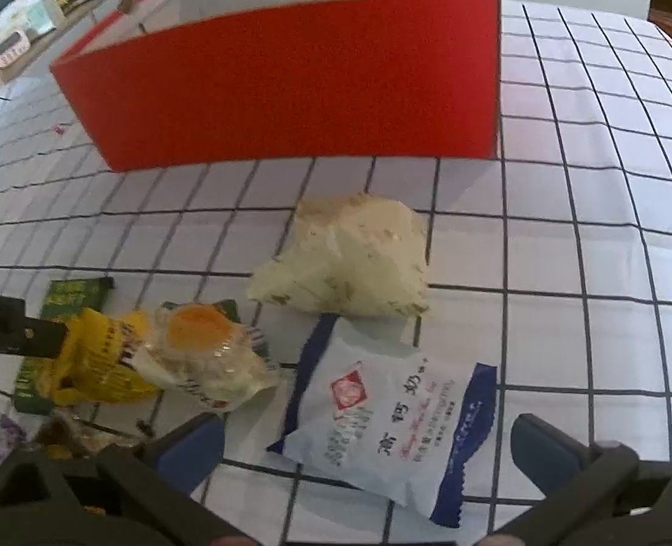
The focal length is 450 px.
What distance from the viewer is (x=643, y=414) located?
14.8cm

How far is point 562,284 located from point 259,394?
14.6 centimetres

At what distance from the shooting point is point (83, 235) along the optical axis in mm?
285

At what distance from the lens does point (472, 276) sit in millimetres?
205

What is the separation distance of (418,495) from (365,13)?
20.1 centimetres

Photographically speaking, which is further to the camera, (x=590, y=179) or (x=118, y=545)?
(x=590, y=179)

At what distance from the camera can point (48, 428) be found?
0.17 m

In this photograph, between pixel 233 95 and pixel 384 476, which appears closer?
pixel 384 476

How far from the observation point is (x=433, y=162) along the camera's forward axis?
256mm

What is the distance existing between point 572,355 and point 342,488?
0.11 metres

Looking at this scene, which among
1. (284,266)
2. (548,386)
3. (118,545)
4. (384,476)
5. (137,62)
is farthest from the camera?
(137,62)

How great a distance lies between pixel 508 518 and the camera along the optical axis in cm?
13.9

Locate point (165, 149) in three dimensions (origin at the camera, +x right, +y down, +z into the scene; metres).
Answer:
(-0.119, -0.087, 0.292)

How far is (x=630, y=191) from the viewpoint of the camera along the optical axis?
217mm

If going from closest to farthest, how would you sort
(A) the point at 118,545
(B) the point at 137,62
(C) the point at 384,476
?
1. (A) the point at 118,545
2. (C) the point at 384,476
3. (B) the point at 137,62

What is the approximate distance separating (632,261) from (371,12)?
173 millimetres

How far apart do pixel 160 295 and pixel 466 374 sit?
6.50 inches

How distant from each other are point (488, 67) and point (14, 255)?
0.35 meters

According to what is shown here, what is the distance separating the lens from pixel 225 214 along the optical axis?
263 millimetres

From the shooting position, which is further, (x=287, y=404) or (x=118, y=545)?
(x=287, y=404)

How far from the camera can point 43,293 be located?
0.26 meters

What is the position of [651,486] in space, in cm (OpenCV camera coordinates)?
(6.0, 4.0, 6.4)

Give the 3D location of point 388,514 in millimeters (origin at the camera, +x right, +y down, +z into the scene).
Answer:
(19, 89, 150)
